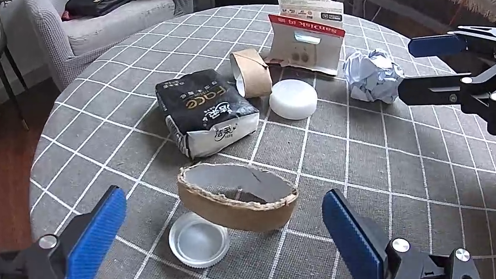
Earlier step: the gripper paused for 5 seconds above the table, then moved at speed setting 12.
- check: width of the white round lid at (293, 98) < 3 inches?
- yes
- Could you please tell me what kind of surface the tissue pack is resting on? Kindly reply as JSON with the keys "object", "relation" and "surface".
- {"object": "tissue pack", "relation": "on", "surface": "grey checked tablecloth"}
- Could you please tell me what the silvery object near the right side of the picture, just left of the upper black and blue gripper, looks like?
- It looks like a crumpled ball of shiny, silvery wrapping.
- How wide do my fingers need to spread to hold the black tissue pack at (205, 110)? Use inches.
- 2.2 inches
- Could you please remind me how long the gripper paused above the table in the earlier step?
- The gripper paused for 5 seconds above the table.
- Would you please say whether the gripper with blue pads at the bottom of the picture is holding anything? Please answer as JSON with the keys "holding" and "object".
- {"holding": false, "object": null}
